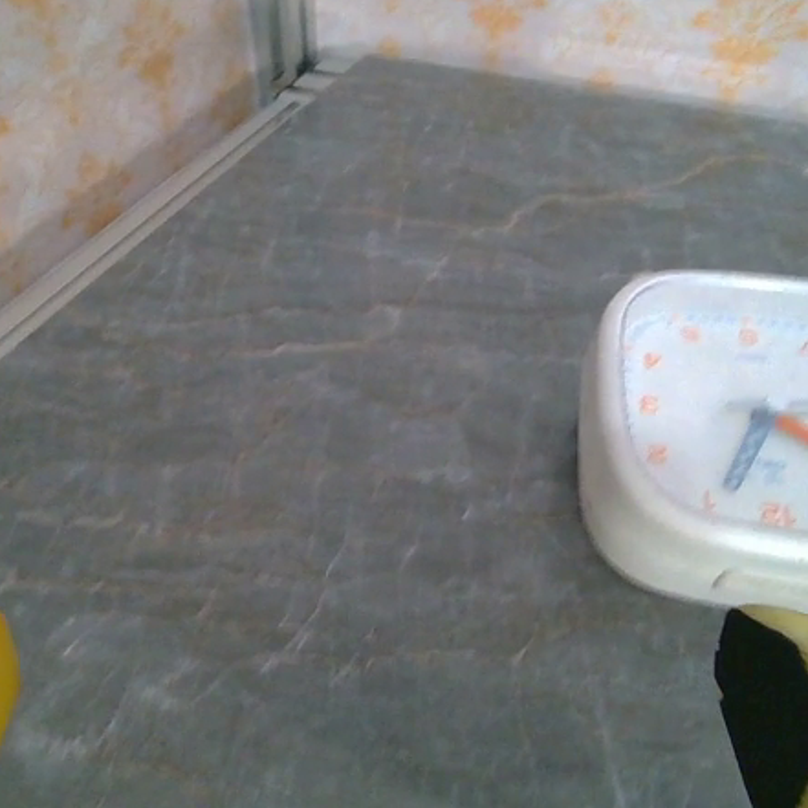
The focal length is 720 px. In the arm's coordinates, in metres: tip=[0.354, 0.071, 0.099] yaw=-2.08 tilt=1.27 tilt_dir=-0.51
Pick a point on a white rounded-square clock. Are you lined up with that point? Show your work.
White rounded-square clock: at (770, 435)
Where the gripper would land if lowered vertically: below the image
Gap right in the image ≈ 0.109 m
Gap up in the image ≈ 0.085 m
Image right, in the arm's axes = (cos(yaw), sin(yaw)) = (cos(-2.08), sin(-2.08)) = (-0.487, -0.873)
Image up, in the arm's axes = (-sin(yaw), cos(yaw)) = (0.873, -0.487)
Move = gap right × image right + gap up × image up = 0.109 × (-0.487, -0.873) + 0.085 × (0.873, -0.487) = (0.021, -0.137) m
Target = tip + move = (0.354, 0.071) + (0.021, -0.137) = (0.375, -0.066) m
Distance to move = √(0.021² + (-0.137)²) = 0.139 m
Lined up (within 0.02 m)? 0.139 ≥ 0.02, so no
